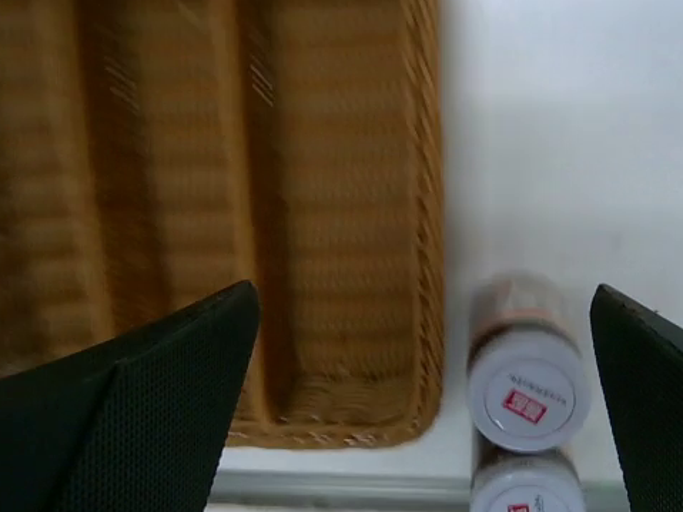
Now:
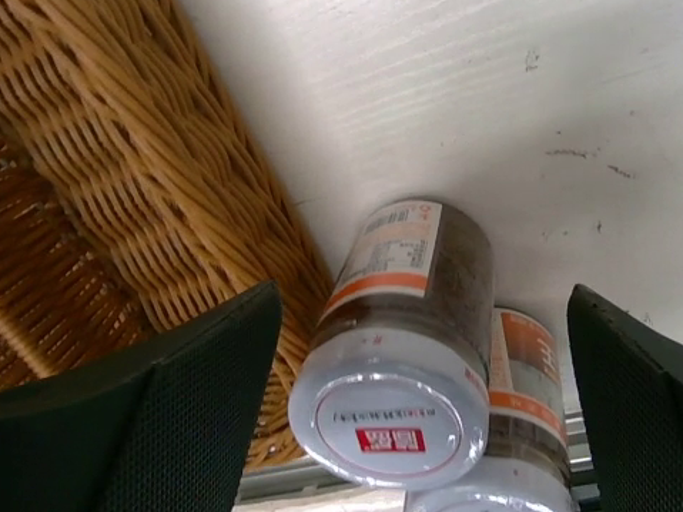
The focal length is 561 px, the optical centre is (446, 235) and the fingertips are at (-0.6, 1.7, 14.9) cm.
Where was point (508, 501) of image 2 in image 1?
[553, 488]
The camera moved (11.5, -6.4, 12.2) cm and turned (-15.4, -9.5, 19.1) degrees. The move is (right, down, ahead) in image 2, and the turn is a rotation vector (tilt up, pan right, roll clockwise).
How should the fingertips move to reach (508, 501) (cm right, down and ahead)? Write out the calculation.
In image 1: (553, 488)
Lens distortion: small
Corrected for the turn = (553, 488) rotated by (15.4, 9.5, -19.1) degrees = (694, 272)
Parallax in y = 272 - 501 = -229 px
Pixels from centre = 272 - 235 = 37 px
Depth = (focal length * move down - pixels from centre * move ahead) / parallax = (561 * (-6.4) - 37 * 12.2) / (-229) = (-3590.4 - 451.4) / (-229) = -4041.8 / (-229) = 17.6 cm
Right of the camera = (x - centre x) * depth / focal length = (508 - 446) * 17.6 / 561 = 1.9 cm
Down from the camera = (y - centre y) * depth / focal length = (501 - 235) * 17.6 / 561 = 8.3 cm
From the fingertips = (right, down, depth) - fingertips = (1.9, 8.3, 17.6) - (-0.6, 1.7, 14.9) = (2.5, 6.6, 2.7) cm
Is that point where the fingertips would close? no
